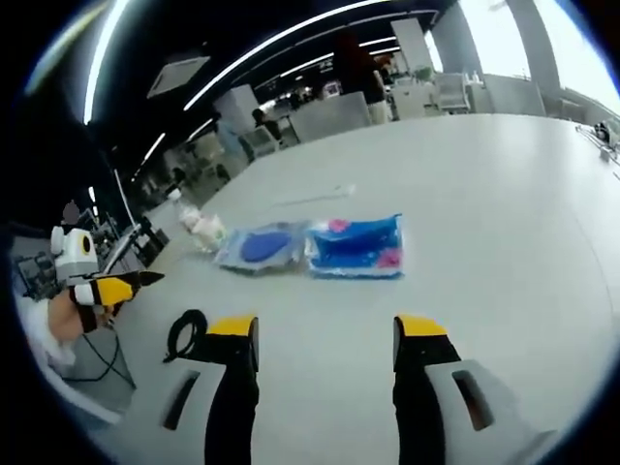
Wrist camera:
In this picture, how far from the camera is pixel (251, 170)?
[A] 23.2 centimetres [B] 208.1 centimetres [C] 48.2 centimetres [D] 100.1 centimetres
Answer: [D]
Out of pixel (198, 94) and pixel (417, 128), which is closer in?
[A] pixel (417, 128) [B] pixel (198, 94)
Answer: [A]
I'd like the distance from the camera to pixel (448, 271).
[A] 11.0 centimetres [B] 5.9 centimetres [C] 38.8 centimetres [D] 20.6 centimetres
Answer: [D]
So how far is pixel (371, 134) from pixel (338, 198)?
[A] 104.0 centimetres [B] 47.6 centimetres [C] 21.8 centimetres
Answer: [B]
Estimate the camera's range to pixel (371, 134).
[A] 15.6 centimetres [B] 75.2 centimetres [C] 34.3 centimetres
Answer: [B]
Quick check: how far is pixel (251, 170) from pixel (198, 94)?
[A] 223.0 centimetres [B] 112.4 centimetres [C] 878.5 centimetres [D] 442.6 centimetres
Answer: [D]
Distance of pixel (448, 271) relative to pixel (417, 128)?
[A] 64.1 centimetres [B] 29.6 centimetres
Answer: [A]
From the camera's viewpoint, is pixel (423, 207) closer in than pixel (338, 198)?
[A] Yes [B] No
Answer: [A]
